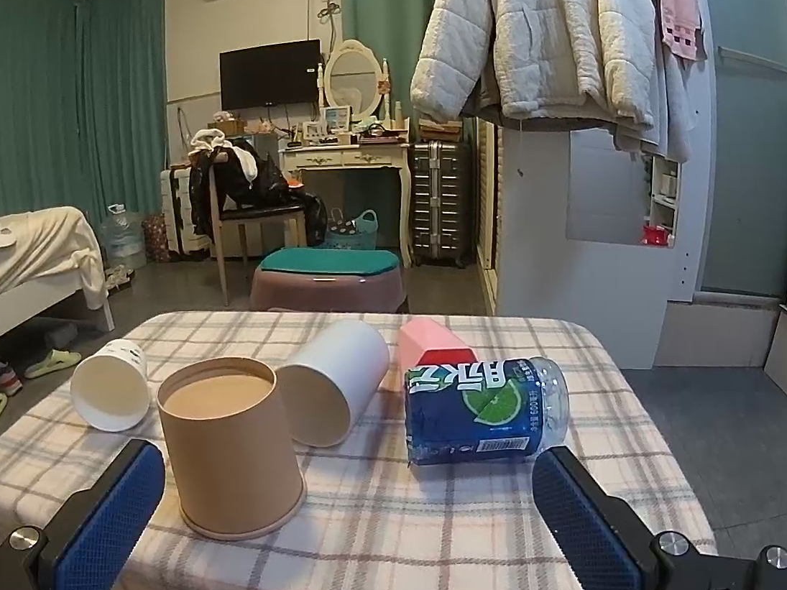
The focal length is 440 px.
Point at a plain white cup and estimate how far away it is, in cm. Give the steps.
Pixel: (328, 384)
Edges: (302, 347), (361, 414)
Size in pixels = √((361 − 302)² + (414 − 347)²) = 89 px
True size ≈ 6.5 cm
Depth = focal length × true size ÷ size in pixels = 440 × 6.5 ÷ 89 = 32.1 cm
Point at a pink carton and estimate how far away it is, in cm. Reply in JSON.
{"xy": [424, 342], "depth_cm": 35.2}
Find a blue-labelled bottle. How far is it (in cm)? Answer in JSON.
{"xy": [488, 410], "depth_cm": 27.1}
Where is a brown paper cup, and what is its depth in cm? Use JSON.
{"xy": [221, 410], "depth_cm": 23.4}
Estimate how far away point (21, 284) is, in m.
1.31
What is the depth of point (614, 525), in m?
0.07
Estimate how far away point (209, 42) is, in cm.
268.3
